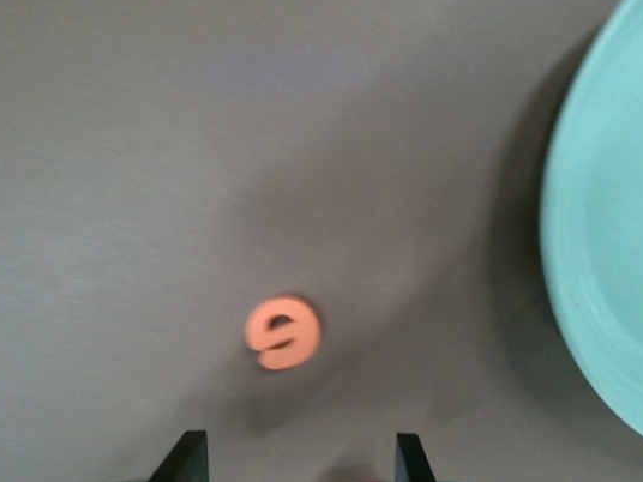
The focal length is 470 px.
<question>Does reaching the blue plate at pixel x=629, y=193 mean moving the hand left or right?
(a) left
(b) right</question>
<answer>b</answer>
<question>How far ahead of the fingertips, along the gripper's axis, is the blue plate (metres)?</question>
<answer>0.015 meters</answer>
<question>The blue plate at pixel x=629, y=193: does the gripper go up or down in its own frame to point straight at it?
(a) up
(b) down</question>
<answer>a</answer>
